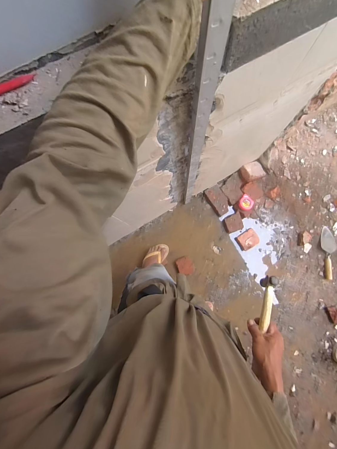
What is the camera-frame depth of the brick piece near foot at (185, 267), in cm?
134.9
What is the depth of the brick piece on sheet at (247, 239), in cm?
140.0
